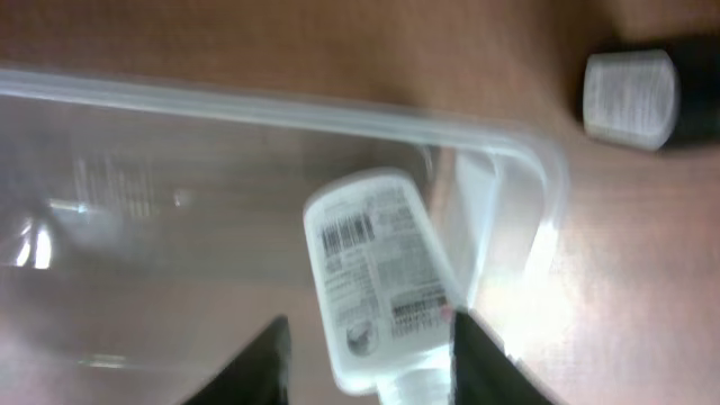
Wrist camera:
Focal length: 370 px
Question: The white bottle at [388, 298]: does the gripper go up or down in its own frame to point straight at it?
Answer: down

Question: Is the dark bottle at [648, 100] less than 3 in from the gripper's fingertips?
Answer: No

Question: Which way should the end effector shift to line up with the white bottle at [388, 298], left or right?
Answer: right

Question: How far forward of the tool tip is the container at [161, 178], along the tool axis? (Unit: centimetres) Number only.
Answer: 12.1

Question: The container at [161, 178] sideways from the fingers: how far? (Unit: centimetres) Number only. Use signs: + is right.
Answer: -11.2

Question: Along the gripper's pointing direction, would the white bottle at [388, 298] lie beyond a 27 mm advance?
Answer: Yes

